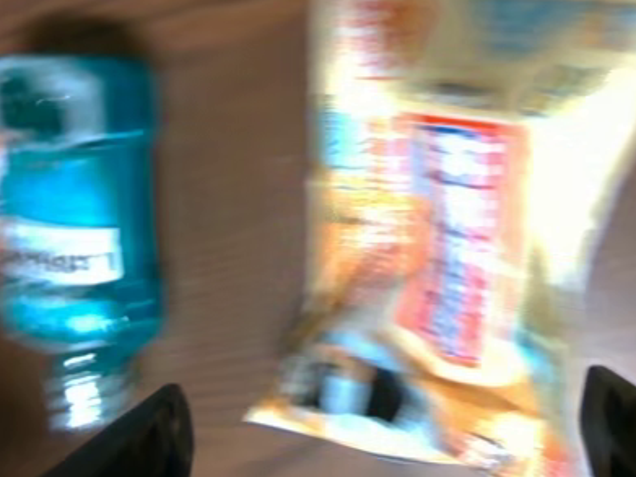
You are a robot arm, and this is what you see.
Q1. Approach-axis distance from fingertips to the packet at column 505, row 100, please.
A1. ~12 centimetres.

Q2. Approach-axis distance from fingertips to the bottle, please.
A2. ~14 centimetres.

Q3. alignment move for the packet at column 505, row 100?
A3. 5 centimetres right, 3 centimetres up.

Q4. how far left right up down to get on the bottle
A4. 12 centimetres left, 3 centimetres up.

